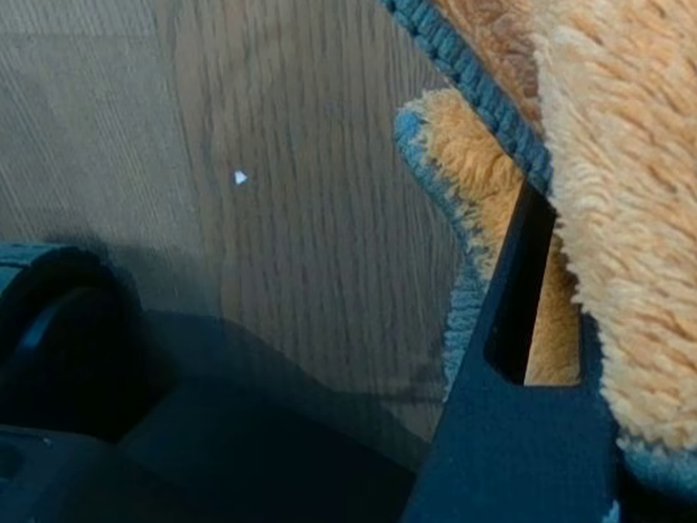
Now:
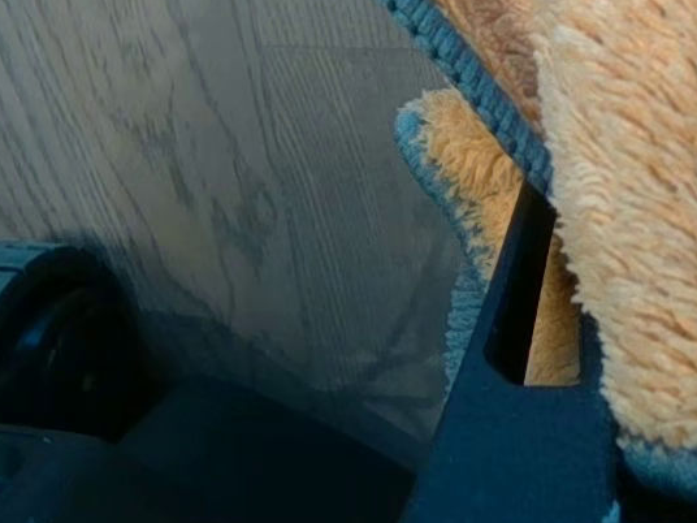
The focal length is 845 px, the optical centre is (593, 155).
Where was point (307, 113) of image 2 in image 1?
out of view
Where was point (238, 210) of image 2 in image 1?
out of view
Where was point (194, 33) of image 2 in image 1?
out of view
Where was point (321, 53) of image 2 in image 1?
out of view
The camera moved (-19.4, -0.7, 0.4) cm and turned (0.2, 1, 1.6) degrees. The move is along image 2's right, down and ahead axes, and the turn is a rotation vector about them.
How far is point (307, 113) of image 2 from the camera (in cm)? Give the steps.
Same point in image 1: out of view, so can't triangulate
Estimated depth ≈ 45.2 cm
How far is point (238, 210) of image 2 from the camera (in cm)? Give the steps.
Same point in image 1: out of view, so can't triangulate
Estimated depth ≈ 47.8 cm
